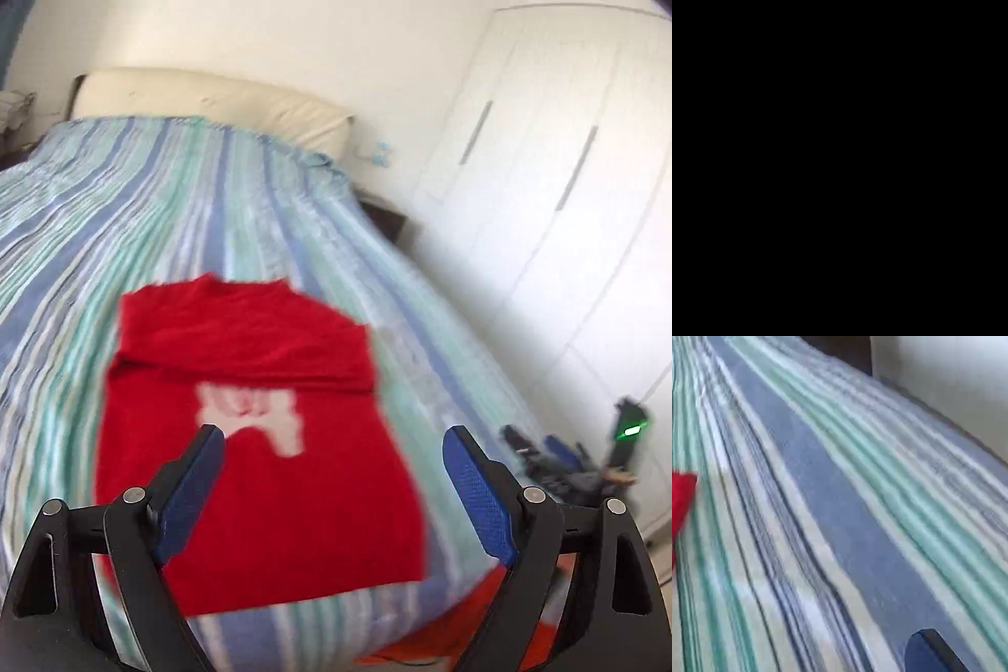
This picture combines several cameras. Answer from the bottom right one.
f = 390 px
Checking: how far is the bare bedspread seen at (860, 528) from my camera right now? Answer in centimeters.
34.7 cm.

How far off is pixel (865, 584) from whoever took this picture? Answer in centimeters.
29.5 cm.

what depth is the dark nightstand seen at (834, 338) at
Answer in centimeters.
160.4 cm.

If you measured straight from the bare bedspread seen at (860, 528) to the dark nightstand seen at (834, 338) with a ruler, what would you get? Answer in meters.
1.461 m.

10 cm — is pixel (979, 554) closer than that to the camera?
No.

